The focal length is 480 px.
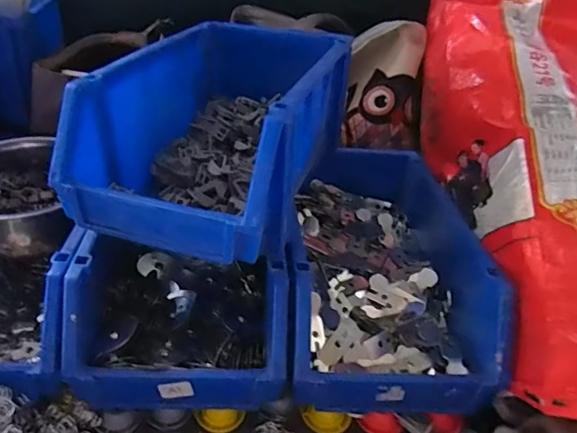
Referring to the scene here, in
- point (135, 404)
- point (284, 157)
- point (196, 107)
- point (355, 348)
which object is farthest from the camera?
point (196, 107)

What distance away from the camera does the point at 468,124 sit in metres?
0.587

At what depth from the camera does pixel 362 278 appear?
1.915 feet

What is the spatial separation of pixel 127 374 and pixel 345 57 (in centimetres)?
42.1

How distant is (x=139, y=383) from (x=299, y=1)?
2.366ft

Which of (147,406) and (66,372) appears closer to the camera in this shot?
(66,372)

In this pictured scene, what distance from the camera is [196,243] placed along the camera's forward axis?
39.3cm

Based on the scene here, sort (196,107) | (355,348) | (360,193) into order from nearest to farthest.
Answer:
(355,348) < (196,107) < (360,193)

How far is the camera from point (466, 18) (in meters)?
0.680

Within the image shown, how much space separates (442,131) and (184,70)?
0.333m

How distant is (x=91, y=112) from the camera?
429mm

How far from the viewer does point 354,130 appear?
0.705 meters

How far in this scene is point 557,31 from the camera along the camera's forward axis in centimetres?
67.5

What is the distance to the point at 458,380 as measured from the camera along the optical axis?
46.1 cm

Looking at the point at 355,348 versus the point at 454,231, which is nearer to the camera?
the point at 355,348

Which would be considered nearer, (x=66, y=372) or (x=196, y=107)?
(x=66, y=372)

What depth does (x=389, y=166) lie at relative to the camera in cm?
69.9

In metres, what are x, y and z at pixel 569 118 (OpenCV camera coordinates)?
(0.304, -0.107, 0.551)

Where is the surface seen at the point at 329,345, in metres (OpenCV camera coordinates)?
(0.042, 0.132, 0.498)

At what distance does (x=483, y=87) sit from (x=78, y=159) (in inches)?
18.64

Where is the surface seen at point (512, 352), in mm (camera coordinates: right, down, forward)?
(203, 123, 455)

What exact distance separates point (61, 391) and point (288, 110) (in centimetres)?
34.0

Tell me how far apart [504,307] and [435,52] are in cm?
39.0
